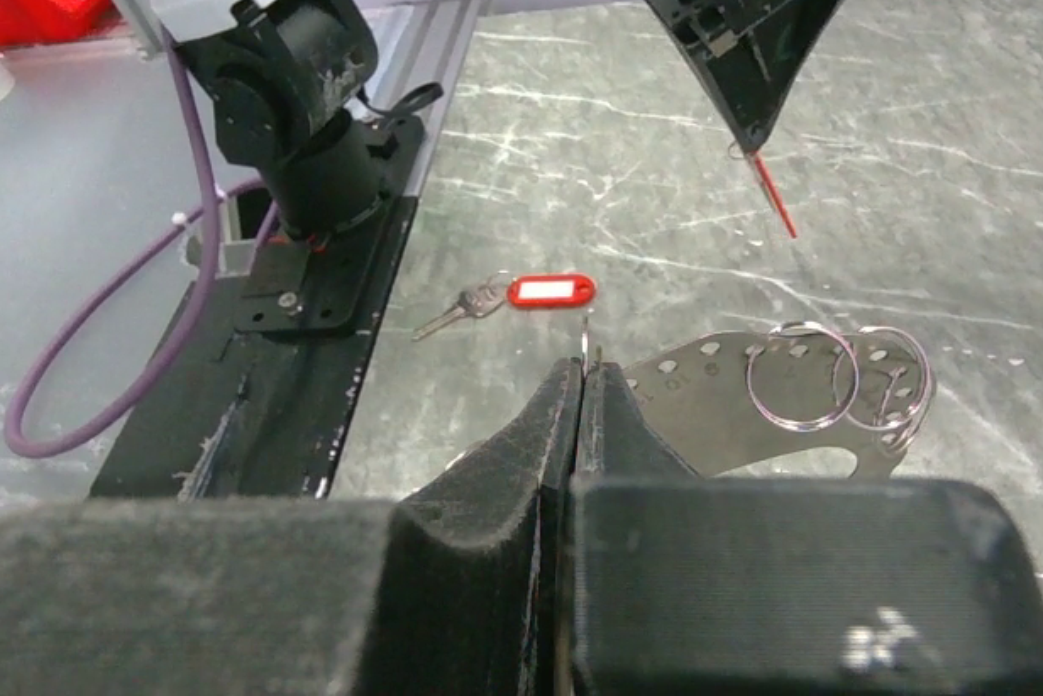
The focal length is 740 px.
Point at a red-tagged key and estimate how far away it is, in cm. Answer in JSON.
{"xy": [562, 290], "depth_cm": 40.5}
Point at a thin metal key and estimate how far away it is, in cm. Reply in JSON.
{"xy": [478, 302], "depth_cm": 40.9}
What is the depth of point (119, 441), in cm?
36.6
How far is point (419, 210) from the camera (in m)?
0.473
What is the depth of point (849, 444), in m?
0.326
